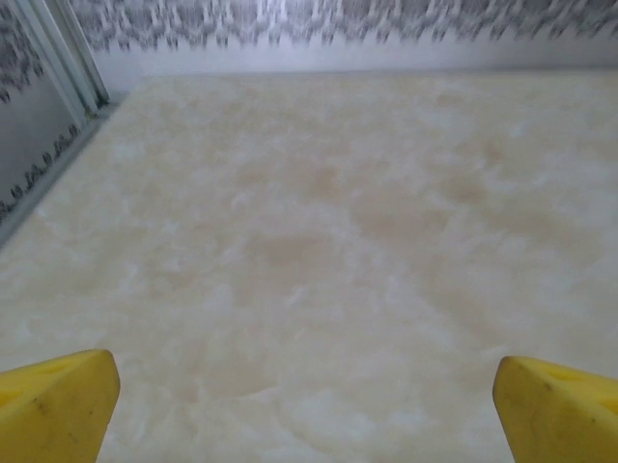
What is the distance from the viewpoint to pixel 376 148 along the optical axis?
13.48 inches

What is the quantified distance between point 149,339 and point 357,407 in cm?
12.8

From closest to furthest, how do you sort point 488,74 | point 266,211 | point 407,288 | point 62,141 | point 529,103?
1. point 407,288
2. point 266,211
3. point 529,103
4. point 488,74
5. point 62,141

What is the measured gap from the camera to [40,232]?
0.297 meters

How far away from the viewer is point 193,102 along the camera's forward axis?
0.422 metres

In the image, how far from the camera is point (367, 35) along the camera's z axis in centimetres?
41.3

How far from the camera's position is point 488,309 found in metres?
0.226

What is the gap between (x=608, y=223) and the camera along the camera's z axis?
265 mm

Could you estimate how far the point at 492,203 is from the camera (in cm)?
28.6

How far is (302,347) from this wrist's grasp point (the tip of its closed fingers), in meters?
0.127

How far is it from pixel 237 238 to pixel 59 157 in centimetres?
26.7

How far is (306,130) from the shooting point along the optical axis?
369 mm

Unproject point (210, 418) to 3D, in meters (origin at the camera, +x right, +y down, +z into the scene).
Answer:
(-0.047, 0.095, 0.195)

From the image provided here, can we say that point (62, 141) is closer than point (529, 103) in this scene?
No

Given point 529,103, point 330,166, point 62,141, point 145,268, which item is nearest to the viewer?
point 145,268

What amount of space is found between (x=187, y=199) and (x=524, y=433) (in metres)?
0.280

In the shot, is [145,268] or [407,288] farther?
[145,268]

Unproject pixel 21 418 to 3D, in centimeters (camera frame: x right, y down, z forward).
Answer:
(-4.8, 3.2, 6.5)

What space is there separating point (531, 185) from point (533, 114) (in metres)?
0.111

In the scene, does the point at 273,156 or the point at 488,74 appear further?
the point at 488,74

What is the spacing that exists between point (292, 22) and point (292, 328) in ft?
1.120

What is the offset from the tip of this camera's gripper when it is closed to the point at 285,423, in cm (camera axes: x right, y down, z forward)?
(-0.9, 6.1, 9.7)

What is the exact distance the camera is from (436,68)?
43.1cm

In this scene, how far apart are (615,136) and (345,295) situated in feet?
0.961

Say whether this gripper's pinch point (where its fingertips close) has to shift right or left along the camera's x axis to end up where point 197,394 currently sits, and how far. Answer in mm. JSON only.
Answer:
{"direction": "left", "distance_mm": 57}

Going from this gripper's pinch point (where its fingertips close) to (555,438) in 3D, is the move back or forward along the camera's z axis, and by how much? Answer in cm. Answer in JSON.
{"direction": "back", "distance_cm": 2.1}

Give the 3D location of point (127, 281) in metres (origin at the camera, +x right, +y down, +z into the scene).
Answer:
(-0.119, 0.032, 0.258)
